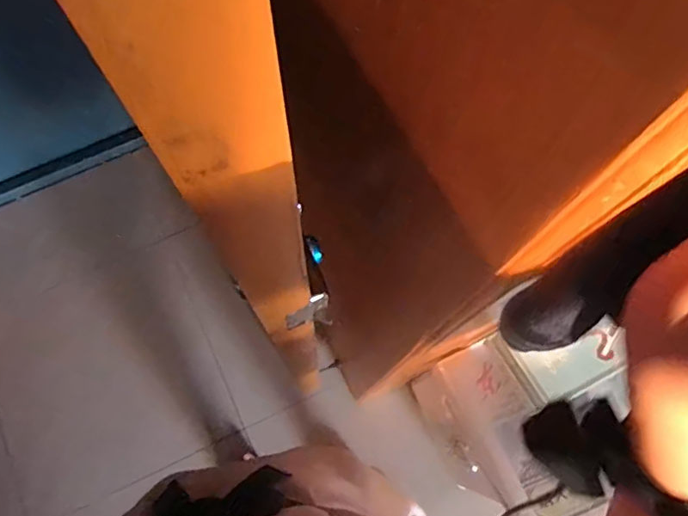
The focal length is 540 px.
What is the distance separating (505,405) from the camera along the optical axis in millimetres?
688

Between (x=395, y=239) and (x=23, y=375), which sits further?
(x=23, y=375)

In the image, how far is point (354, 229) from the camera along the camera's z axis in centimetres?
123.7

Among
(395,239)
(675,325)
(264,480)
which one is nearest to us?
(675,325)

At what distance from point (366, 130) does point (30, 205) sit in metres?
0.983

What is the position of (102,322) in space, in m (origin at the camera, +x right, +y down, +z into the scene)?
(-0.686, 0.185, 1.485)

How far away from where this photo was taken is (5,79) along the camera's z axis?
3.774 ft

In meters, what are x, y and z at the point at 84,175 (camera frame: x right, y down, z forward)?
(-0.721, -0.230, 1.453)

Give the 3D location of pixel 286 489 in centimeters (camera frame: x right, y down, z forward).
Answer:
(-5.0, 20.1, 46.1)

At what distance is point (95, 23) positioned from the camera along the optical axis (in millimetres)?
119

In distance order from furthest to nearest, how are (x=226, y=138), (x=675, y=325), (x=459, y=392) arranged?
(x=459, y=392) → (x=226, y=138) → (x=675, y=325)

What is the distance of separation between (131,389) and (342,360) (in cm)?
59.8

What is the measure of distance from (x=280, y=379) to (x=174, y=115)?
1241 mm

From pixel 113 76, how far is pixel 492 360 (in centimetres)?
63.9

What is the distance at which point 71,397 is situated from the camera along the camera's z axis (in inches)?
55.68

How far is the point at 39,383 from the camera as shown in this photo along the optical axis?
1.397m

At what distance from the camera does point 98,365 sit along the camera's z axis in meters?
1.450

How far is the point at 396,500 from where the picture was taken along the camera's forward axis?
1.674 feet

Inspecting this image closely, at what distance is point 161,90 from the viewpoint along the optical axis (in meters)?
0.151

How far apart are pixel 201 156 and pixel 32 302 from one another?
148.5cm

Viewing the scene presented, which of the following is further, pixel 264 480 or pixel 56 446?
pixel 56 446

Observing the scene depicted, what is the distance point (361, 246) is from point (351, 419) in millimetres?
436
